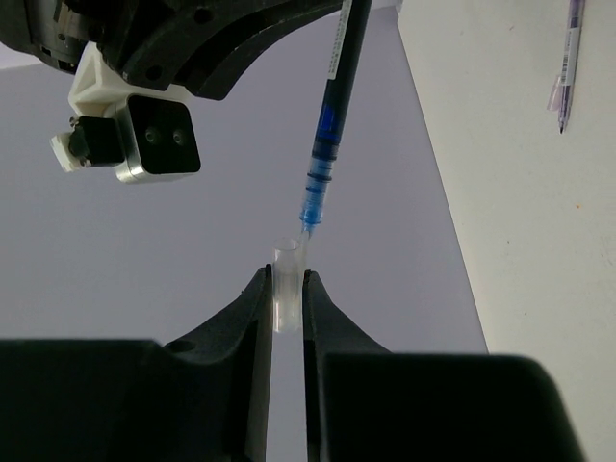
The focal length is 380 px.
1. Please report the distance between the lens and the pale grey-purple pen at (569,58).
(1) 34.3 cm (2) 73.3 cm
(1) 34.3 cm
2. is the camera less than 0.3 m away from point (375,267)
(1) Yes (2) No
(2) No
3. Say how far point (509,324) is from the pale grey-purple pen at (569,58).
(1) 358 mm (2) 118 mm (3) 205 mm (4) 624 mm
(1) 358 mm
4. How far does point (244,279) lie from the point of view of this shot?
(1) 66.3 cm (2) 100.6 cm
(1) 66.3 cm
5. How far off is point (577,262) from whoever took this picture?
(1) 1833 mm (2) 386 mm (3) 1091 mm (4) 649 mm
(2) 386 mm
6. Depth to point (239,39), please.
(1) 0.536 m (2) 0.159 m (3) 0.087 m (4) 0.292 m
(2) 0.159 m
